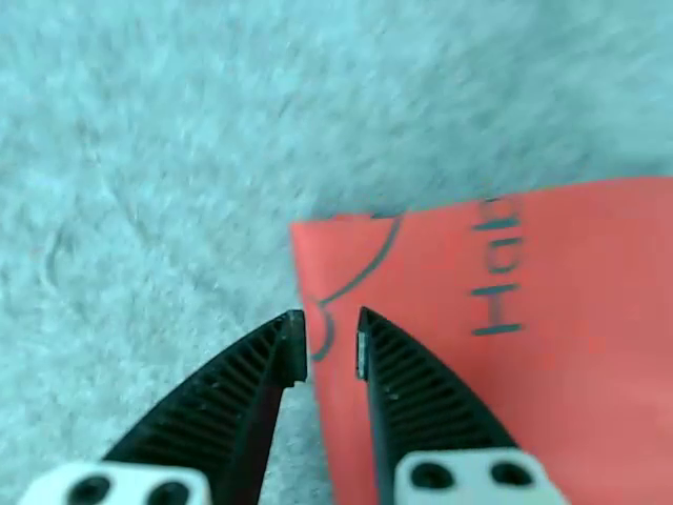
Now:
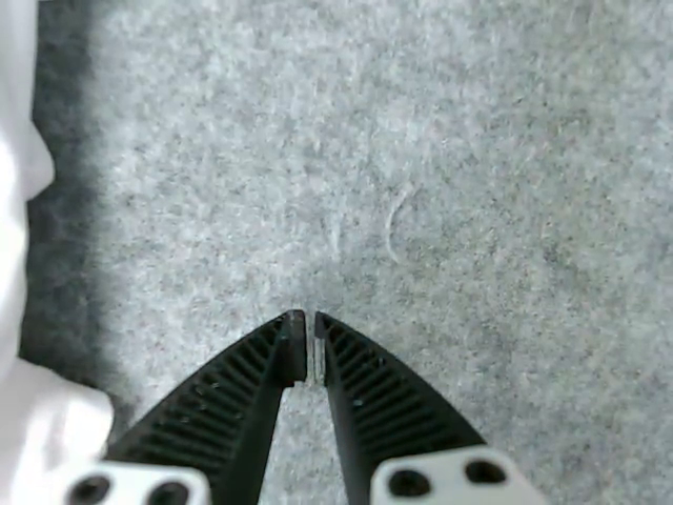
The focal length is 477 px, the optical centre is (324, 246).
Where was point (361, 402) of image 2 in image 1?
on the gripper
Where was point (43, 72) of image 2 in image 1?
out of view
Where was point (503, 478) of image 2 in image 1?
on the gripper
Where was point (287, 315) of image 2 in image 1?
on the gripper
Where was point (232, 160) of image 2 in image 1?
out of view
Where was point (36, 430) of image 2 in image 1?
out of view
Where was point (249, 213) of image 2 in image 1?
out of view
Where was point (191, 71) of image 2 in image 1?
out of view
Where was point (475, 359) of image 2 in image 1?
hidden
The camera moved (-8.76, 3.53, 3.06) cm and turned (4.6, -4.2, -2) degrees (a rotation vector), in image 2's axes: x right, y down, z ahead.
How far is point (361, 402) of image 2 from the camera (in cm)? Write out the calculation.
Match in image 1: it moves with the camera, so can't triangulate
Depth by eye: about 9.5 cm
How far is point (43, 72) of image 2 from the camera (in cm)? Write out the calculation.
Match in image 1: out of view, so can't triangulate
Depth by eye: about 12.4 cm
